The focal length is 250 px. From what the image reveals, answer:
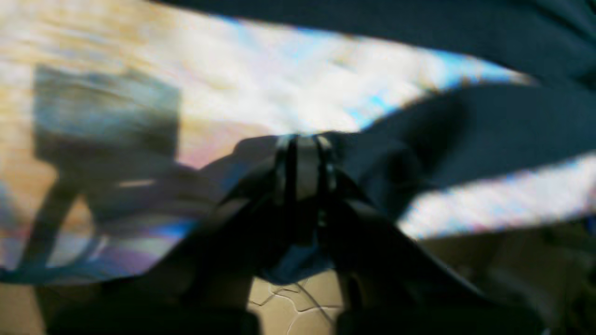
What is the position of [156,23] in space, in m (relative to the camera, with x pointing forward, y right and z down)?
(0.083, -0.049, -0.049)

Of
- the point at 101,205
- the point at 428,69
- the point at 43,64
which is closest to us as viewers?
the point at 43,64

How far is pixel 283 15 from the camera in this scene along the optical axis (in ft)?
0.32

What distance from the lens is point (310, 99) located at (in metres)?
0.12

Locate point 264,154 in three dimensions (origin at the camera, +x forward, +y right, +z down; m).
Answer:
(0.116, -0.018, -0.007)

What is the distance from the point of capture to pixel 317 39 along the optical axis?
10.7 cm

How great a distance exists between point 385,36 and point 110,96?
0.12 meters

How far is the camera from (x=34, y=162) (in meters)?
0.09

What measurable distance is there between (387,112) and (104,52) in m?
0.12

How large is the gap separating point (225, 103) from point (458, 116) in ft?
0.42

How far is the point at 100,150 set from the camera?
9.1cm

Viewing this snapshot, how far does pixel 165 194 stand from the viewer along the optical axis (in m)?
0.10

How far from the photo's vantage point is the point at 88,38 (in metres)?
0.08

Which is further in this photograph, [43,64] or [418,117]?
[418,117]

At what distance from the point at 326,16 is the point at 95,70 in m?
0.09

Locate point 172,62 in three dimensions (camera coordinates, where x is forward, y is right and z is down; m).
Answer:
(0.089, -0.046, -0.038)

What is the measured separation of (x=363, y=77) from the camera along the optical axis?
0.12m

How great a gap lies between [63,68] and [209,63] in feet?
0.15

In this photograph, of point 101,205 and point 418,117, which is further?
point 418,117

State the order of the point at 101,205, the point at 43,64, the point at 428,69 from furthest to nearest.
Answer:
the point at 428,69, the point at 101,205, the point at 43,64

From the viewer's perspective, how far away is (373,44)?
118mm

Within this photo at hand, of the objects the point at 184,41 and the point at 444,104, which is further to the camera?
the point at 444,104

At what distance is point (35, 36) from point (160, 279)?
0.272 ft
